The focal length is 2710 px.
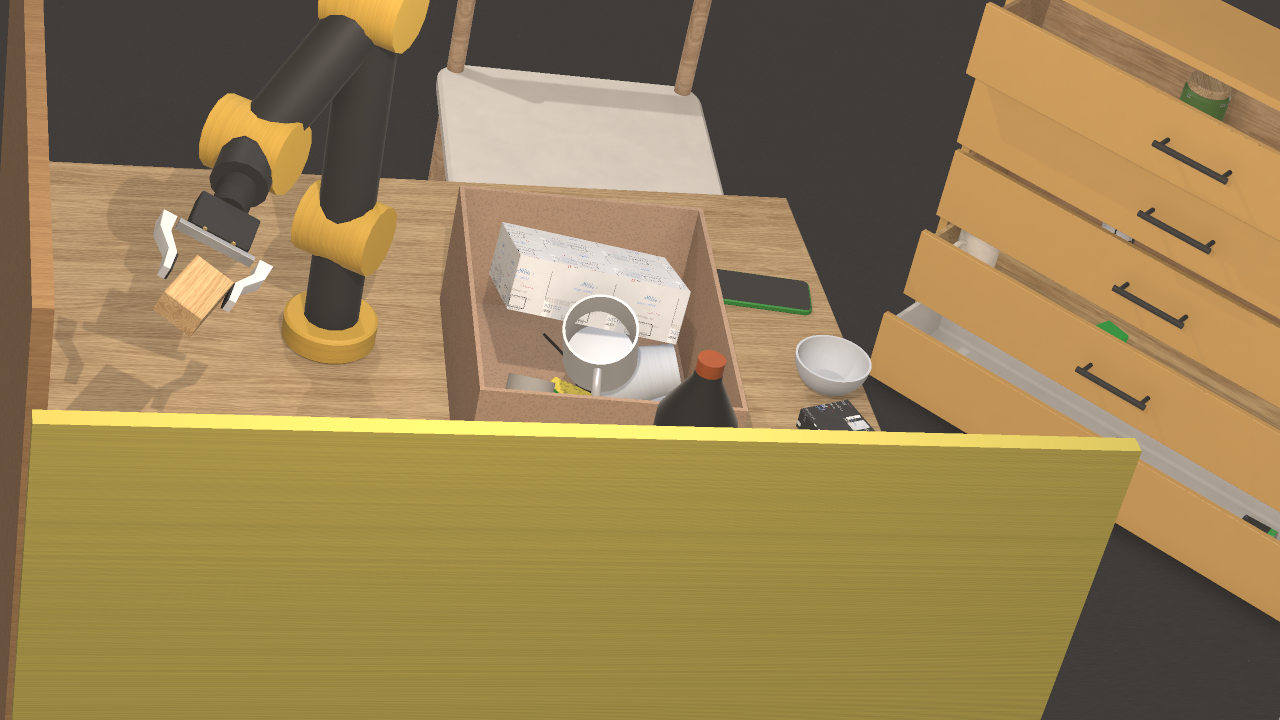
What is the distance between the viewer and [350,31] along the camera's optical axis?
2.934m

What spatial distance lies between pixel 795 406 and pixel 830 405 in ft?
0.173

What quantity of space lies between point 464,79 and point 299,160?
1.415m

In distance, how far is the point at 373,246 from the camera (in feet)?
10.249

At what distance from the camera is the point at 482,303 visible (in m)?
3.350

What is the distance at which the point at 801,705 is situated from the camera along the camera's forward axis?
2.756m

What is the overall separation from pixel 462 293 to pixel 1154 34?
160.8 cm

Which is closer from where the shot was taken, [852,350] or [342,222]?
[342,222]

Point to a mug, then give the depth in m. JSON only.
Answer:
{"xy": [598, 347], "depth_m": 3.120}

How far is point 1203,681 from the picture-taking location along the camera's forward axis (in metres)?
4.240

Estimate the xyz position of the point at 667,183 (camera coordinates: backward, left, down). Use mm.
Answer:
(-4247, -43, -277)

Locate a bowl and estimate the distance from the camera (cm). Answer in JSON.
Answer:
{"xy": [831, 364], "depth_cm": 337.3}

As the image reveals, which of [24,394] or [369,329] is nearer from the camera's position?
[24,394]

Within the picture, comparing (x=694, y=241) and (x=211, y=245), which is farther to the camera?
(x=694, y=241)

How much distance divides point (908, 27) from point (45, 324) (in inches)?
141.62

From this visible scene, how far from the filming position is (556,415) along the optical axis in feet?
9.726

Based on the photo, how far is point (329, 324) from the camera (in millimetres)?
3189

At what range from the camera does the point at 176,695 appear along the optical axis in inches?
101.65

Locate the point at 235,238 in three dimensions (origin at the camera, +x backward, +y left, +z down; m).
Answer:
(-2.866, 0.428, -0.129)
